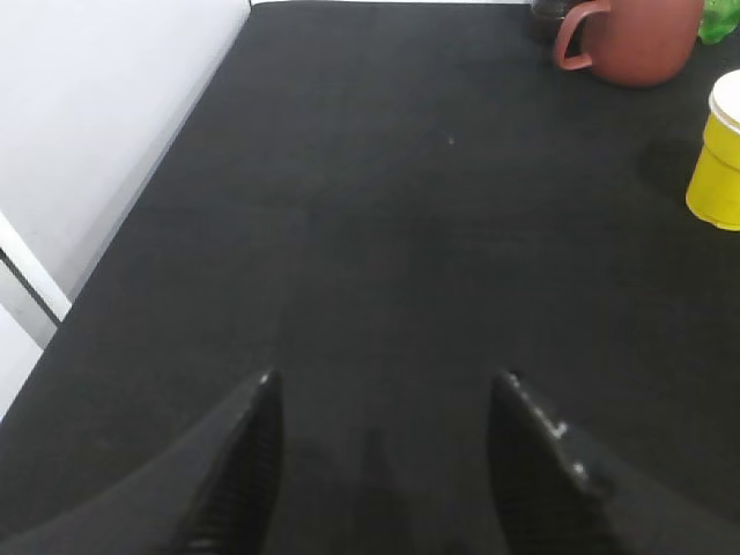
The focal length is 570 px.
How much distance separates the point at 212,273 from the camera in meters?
0.357

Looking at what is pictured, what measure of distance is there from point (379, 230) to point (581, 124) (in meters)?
0.187

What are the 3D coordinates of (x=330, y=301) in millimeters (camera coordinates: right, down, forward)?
(-24, 25, 335)

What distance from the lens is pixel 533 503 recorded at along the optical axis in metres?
0.087

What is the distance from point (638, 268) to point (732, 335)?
59mm

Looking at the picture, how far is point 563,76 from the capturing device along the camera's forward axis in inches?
18.87

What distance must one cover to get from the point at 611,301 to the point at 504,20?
34.0 cm

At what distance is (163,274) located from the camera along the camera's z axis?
36.0 cm

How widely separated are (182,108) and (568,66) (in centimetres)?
33.8

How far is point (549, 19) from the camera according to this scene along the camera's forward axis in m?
0.503

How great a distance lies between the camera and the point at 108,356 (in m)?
0.321

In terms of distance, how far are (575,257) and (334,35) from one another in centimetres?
34.3

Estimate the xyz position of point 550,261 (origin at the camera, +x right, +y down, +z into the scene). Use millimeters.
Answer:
(109, 2, 344)

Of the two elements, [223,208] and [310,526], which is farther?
[223,208]

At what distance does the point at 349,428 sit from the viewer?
0.281 metres

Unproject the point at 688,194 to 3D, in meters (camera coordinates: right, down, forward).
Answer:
(0.203, -0.041, 0.366)

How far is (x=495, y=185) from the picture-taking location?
0.393m

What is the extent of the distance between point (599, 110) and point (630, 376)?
0.239 metres

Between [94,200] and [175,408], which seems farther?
[94,200]

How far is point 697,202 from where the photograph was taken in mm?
357

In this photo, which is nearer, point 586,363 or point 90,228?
point 586,363
